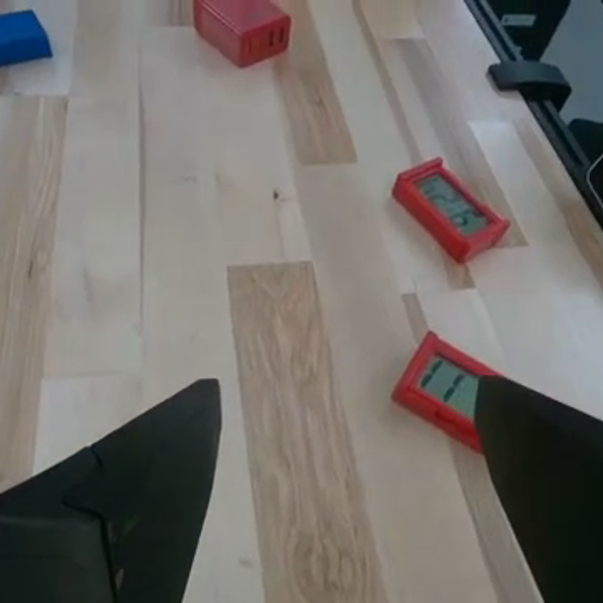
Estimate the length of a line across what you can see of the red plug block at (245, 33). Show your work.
Actual span ~ 6.5 cm
Edge pixels: (200, 33), (288, 33)
Span in the image = 288 - 200 = 88 px
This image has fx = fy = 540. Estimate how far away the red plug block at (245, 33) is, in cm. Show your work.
Depth = focal length * actual span / span in the image = 540 * 6.5 / 88 = 39.9 cm
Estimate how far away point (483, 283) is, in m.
0.301
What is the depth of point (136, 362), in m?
0.252
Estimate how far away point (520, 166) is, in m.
0.360
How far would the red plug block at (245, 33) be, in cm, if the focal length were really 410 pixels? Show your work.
Depth = focal length * actual span / span in the image = 410 * 6.5 / 88 = 30.3 cm
